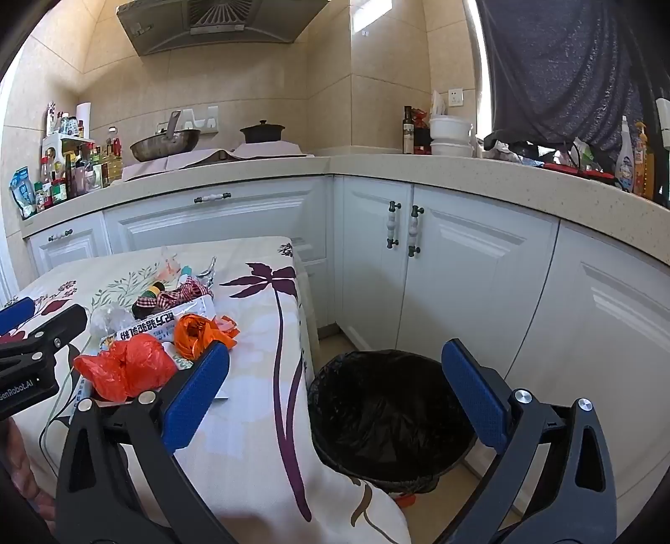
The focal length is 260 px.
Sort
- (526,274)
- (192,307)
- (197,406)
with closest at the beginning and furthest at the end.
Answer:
(197,406), (192,307), (526,274)

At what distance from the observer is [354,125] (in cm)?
89.4

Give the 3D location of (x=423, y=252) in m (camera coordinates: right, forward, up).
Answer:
(0.198, 0.560, 0.039)

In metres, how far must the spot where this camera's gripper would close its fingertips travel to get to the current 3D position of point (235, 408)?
0.100

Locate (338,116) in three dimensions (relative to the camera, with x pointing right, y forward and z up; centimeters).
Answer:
(1.1, 95.5, 65.0)

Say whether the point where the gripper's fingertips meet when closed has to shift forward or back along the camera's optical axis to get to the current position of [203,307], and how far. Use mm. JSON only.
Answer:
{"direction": "forward", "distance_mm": 107}

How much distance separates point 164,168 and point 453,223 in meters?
0.896

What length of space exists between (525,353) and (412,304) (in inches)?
12.64

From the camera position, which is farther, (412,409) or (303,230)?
(303,230)

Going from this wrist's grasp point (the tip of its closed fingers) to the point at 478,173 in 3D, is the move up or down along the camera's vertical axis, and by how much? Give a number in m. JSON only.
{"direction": "up", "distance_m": 0.194}

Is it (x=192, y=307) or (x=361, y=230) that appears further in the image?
(x=361, y=230)

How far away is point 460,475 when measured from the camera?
0.462 metres

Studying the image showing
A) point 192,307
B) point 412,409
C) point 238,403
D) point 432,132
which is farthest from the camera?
point 432,132

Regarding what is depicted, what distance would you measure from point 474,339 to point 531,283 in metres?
0.180

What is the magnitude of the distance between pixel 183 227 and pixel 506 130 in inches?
45.37

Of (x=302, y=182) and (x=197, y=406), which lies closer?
(x=197, y=406)

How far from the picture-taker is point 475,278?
1.448 feet

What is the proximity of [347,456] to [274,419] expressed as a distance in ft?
1.072

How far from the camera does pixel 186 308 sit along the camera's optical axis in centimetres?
22.4

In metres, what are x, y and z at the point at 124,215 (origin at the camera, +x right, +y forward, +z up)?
(-0.657, 0.589, 0.170)

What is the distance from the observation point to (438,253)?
1.708 ft

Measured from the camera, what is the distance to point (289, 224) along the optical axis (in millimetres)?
867

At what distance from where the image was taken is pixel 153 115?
879mm

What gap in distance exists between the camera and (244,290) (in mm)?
321

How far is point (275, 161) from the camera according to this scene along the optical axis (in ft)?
2.454

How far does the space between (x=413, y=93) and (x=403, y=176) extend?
0.746 metres

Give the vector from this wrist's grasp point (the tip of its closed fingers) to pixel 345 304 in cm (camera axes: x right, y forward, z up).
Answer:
(3.6, 86.4, -9.6)
